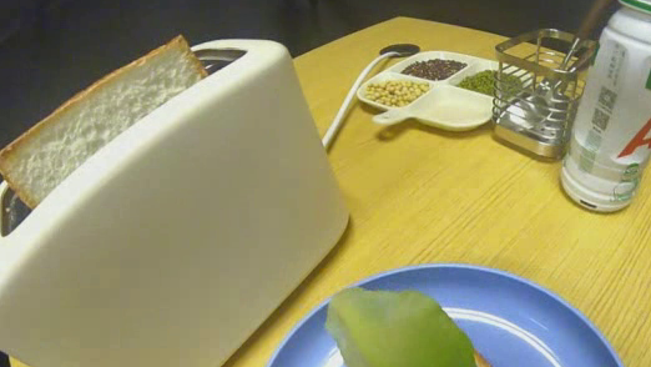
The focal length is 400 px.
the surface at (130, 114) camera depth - 176mm
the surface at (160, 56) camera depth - 181mm
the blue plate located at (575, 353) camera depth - 159mm
